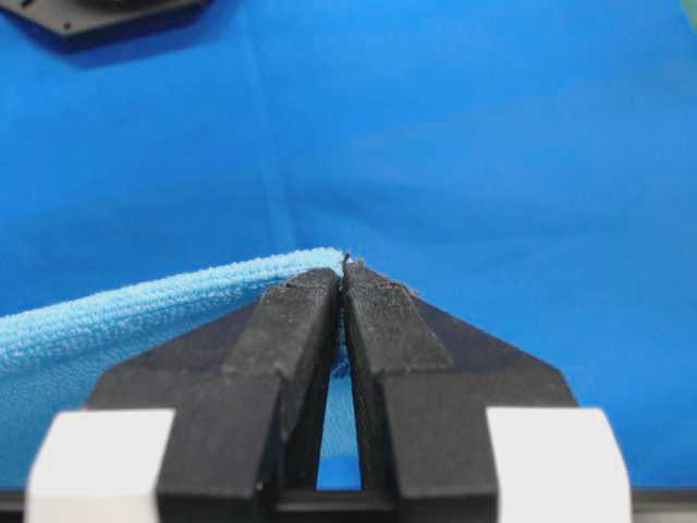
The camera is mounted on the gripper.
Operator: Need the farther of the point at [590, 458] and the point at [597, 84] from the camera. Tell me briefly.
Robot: The point at [597, 84] lies farther out.
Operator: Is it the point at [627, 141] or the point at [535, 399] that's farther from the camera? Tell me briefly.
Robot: The point at [627, 141] is the farther one.
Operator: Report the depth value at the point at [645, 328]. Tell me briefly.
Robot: Its depth is about 285 mm.
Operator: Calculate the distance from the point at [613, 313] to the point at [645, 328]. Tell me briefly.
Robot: The distance is about 14 mm.
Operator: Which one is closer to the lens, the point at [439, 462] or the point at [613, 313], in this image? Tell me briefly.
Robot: The point at [439, 462] is closer.
